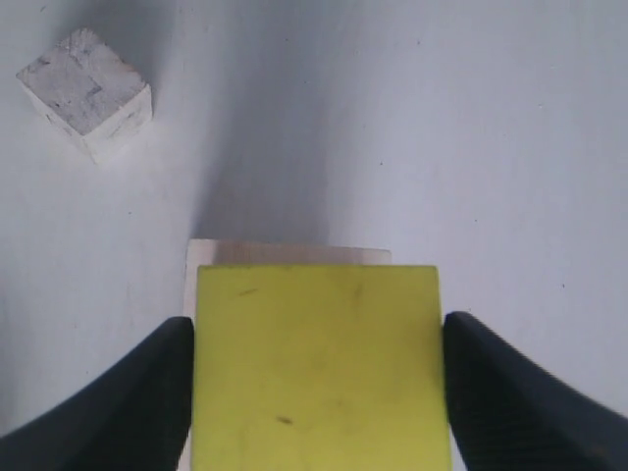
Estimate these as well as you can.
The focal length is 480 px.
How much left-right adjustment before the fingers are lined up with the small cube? 4.1 inches to the left.
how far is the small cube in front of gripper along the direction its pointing Around 5.0 inches.
